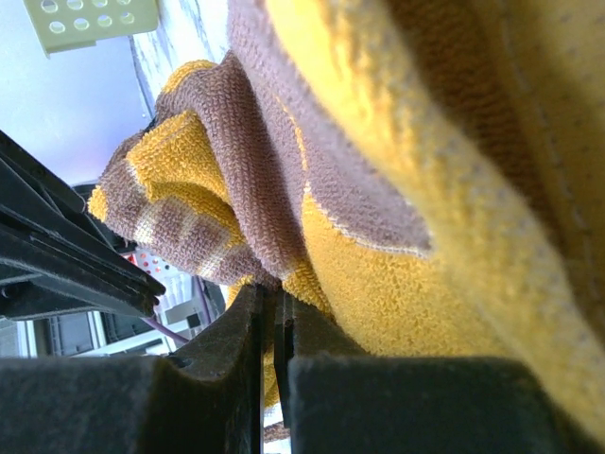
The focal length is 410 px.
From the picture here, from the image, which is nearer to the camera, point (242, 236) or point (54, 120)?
point (242, 236)

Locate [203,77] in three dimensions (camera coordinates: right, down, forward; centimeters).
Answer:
(-2.8, -4.2, 11.5)

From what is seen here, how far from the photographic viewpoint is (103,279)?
0.426ft

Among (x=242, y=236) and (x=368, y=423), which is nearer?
(x=368, y=423)

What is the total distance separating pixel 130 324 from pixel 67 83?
1.766 metres

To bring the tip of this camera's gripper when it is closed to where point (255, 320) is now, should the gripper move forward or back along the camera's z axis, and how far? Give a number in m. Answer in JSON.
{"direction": "back", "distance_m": 0.051}

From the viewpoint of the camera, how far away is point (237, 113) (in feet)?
0.356

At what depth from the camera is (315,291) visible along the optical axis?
0.112 m

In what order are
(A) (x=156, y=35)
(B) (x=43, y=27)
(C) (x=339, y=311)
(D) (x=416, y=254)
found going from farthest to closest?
(A) (x=156, y=35) > (B) (x=43, y=27) > (C) (x=339, y=311) > (D) (x=416, y=254)

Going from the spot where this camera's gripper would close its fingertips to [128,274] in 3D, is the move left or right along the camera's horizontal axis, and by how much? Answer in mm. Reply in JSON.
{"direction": "left", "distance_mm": 49}

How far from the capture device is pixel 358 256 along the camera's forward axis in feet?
0.269

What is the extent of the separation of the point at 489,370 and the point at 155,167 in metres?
0.107

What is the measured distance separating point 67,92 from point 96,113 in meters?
0.061

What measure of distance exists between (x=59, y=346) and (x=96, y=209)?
7.914 feet

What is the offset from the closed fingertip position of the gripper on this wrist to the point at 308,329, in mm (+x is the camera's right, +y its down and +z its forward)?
(10, 3, -59)

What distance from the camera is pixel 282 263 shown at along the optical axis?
0.113m

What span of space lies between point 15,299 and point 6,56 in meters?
0.569

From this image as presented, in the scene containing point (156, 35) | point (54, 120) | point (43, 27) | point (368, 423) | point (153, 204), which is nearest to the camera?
point (368, 423)

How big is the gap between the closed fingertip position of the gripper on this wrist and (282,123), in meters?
0.066

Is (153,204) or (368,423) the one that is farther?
(153,204)

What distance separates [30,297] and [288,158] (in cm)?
12.9

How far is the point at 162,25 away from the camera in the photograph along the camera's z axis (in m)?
0.308

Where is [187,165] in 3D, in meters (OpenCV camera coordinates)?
(-0.033, -0.018, 0.118)

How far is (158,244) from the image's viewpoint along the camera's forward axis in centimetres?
12.6

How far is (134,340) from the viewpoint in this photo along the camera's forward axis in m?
2.096

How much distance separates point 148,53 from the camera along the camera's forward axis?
441 millimetres

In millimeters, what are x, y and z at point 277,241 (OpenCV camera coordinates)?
(-7, 4, 113)
